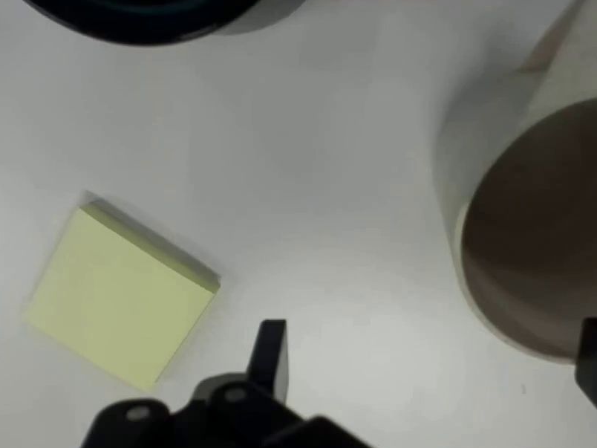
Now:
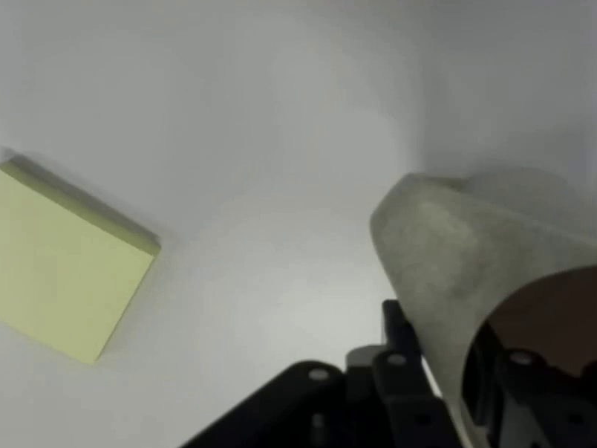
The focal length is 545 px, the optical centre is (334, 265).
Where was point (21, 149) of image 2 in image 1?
[102, 193]
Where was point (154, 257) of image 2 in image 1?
[213, 294]
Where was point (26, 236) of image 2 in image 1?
[99, 271]
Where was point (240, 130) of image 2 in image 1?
[301, 182]
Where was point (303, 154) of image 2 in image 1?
[356, 205]
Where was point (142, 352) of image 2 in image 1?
[192, 381]
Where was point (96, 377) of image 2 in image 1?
hidden
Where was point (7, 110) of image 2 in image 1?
[93, 158]
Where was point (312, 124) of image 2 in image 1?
[367, 179]
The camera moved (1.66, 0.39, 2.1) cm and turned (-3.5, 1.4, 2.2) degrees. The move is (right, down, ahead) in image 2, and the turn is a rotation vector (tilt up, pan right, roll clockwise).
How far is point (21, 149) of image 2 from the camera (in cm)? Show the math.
Match in image 1: (102, 193)
Lens distortion: small
Without the rotation = (102, 193) rotated by (3.5, -1.4, -2.2) degrees = (80, 167)
Disparity in x = 80 − 21 = 59 px
Pixels from centre = 80 − 334 = -254 px
Depth = (focal length × move right − pixels from centre × move ahead) / disparity = (545 × 1.66 − (-254) × 2.1) / 59 = (904.7 − (-533.4)) / 59 = 1438.1 / 59 = 24.4 cm
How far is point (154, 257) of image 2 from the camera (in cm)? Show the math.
Match in image 1: (213, 294)
Lens distortion: small
Without the rotation = (213, 294) rotated by (3.5, -1.4, -2.2) degrees = (200, 266)
Disparity in x = 200 − 154 = 46 px
Pixels from centre = 200 − 334 = -134 px
Depth = (focal length × move right − pixels from centre × move ahead) / disparity = (545 × 1.66 − (-134) × 2.1) / 46 = (904.7 − (-281.4)) / 46 = 1186.1 / 46 = 25.8 cm
